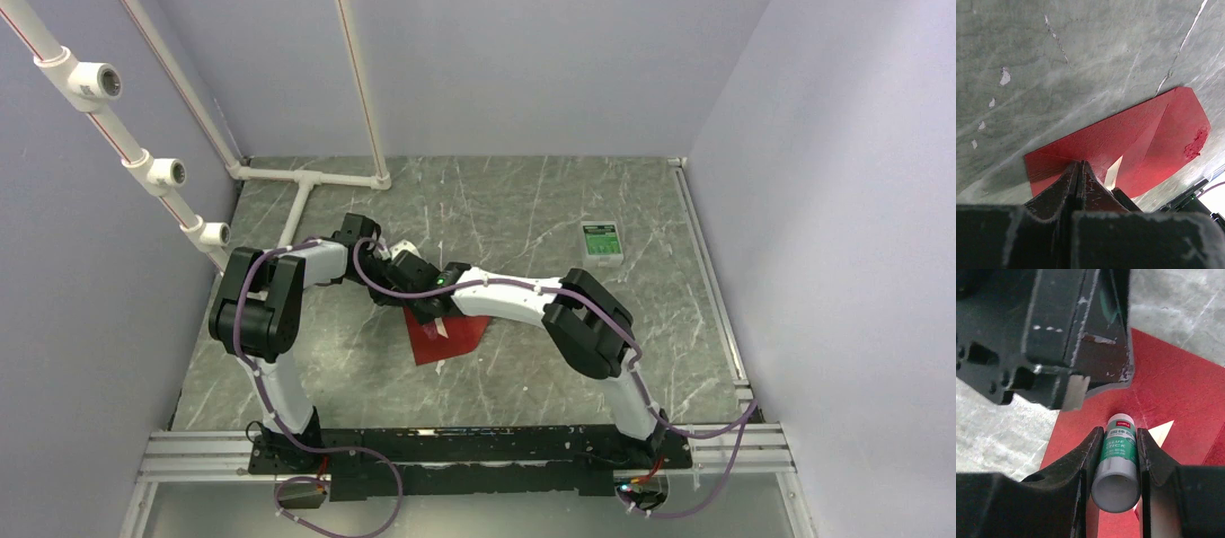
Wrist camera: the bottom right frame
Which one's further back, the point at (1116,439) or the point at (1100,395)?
It's the point at (1100,395).
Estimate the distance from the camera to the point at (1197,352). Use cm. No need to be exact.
About 15 cm.
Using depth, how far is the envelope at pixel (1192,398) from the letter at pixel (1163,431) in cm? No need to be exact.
Straight line: 3 cm.
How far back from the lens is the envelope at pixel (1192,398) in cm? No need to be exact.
It's about 16 cm away.
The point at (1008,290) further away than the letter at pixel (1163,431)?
no
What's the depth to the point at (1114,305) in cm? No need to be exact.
The camera is 11 cm from the point at (1114,305).
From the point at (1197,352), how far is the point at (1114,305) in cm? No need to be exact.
7 cm or so.
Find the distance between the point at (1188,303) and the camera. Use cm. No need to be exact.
Roughly 14 cm.
